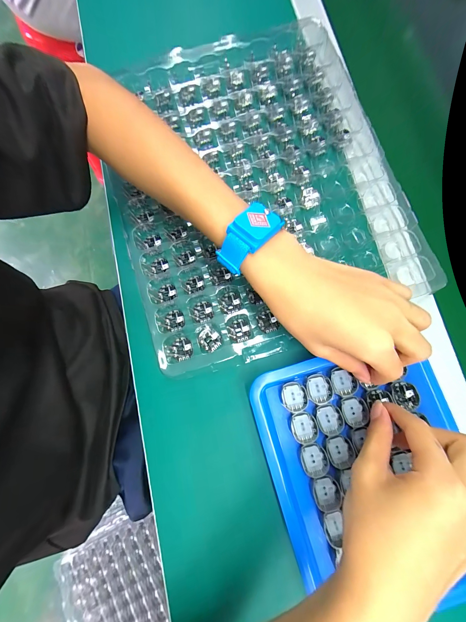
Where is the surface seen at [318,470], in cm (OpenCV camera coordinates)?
(8.1, 15.0, 23.2)

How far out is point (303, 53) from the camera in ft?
1.01

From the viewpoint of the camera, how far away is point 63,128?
0.615 ft

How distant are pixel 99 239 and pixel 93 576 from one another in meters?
1.09

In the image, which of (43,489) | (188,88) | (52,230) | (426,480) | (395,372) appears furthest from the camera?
(52,230)

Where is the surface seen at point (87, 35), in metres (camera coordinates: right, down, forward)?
(-0.363, -0.688, 0.613)

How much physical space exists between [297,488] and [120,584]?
0.67 metres

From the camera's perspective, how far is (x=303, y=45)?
0.993 feet

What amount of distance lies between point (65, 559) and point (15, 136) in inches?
32.53

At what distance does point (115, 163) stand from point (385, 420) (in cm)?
31.9

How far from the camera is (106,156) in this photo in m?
0.21

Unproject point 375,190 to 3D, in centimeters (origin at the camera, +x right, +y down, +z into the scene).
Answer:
(16.6, -14.0, 28.7)

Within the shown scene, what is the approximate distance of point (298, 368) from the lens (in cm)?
23.6

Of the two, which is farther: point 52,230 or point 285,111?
point 52,230

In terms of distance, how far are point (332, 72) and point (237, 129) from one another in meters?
0.13

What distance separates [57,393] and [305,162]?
402 millimetres

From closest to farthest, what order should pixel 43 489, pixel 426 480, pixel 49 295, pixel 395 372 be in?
pixel 426 480 → pixel 395 372 → pixel 43 489 → pixel 49 295

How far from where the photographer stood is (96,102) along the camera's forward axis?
0.592 ft

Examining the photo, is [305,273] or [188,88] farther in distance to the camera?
[188,88]

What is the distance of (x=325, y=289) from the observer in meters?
0.18

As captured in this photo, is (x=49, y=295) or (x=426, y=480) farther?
(x=49, y=295)

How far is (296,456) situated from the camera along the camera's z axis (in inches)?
9.35

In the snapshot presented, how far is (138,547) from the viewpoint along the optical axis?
58.4cm
